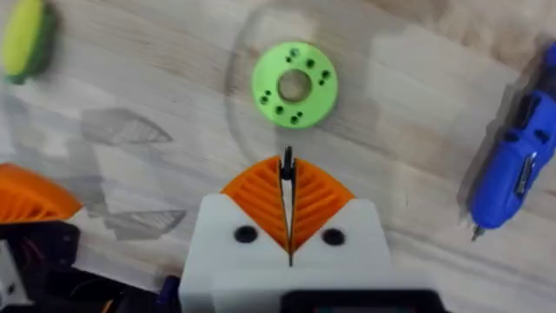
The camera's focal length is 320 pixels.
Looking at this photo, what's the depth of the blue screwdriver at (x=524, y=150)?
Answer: ~322 mm
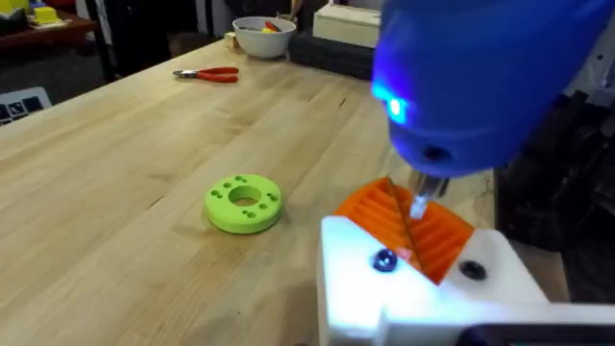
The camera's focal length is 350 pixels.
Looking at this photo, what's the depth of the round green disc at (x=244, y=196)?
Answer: ~420 mm
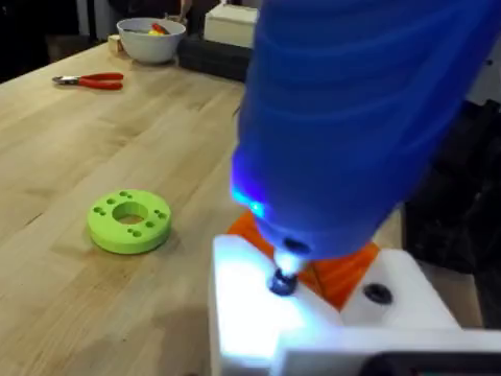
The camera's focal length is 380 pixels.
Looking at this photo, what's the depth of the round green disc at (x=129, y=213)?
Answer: ~419 mm
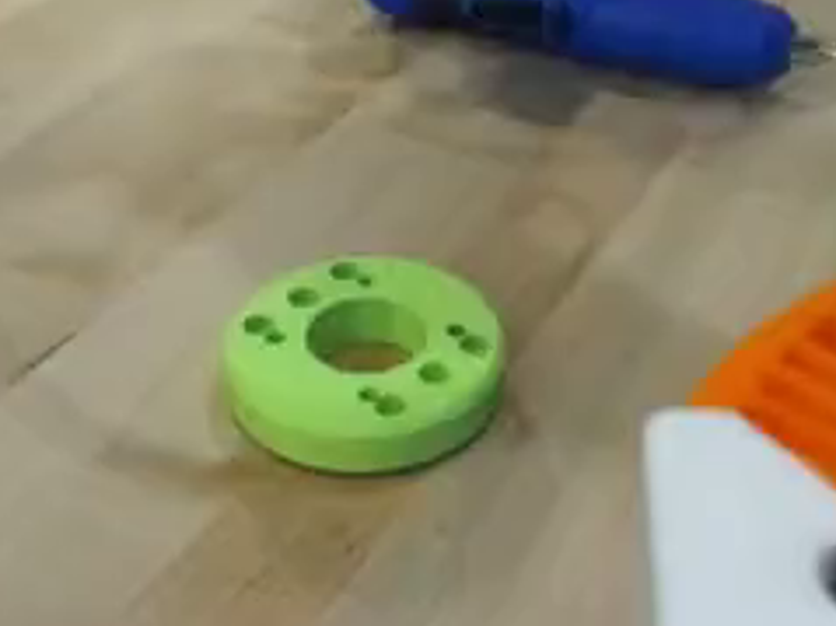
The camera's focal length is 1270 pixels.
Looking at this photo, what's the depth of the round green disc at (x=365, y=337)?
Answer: ~419 mm
